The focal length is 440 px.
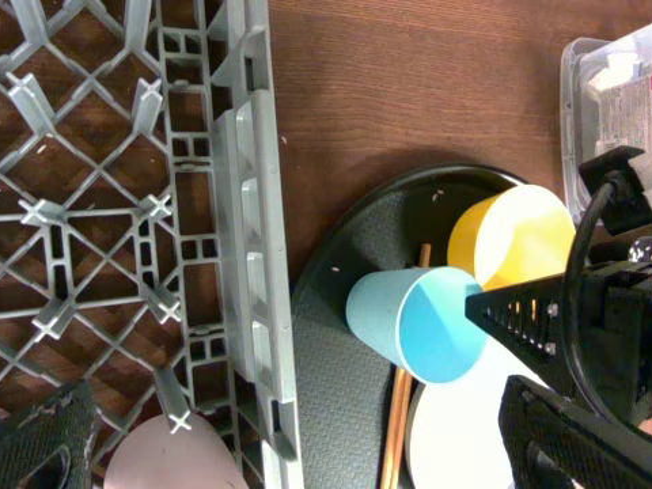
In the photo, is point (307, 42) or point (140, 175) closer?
point (140, 175)

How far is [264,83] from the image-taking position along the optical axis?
22.2 cm

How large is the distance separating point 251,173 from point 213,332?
120 mm

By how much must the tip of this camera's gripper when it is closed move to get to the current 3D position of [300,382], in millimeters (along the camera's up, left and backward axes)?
(-71, 13, -240)

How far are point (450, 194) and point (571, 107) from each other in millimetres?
181

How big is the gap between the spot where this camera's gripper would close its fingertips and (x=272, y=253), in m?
0.131

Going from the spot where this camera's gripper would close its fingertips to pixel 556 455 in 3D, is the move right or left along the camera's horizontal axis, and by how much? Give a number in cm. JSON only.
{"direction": "right", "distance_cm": 4.7}

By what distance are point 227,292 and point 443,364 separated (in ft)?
0.505

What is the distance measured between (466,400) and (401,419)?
73mm

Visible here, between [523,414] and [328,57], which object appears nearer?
[523,414]

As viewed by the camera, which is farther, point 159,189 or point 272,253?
point 159,189

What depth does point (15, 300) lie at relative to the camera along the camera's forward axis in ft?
0.806

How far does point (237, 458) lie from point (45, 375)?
0.134 meters

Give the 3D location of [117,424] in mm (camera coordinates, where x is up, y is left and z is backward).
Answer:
(-110, 128, -261)

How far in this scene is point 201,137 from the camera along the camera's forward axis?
28.6 cm

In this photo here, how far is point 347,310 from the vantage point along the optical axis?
346 mm

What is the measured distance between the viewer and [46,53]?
25.1 centimetres

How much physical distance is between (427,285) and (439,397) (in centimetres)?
13.1

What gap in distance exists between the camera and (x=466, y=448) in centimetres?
40.5

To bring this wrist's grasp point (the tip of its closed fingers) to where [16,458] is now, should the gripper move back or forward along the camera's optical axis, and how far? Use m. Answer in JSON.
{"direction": "back", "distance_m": 0.028}

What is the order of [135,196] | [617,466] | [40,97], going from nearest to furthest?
1. [617,466]
2. [40,97]
3. [135,196]

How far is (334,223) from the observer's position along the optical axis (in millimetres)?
337

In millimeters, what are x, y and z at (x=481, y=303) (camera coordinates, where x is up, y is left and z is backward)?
(-37, -97, -281)

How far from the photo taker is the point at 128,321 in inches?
10.79

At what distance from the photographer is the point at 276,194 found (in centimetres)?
22.1

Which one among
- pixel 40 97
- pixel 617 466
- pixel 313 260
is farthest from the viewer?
pixel 313 260

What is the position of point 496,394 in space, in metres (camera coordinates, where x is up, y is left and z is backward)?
(-0.141, -0.159, -0.421)
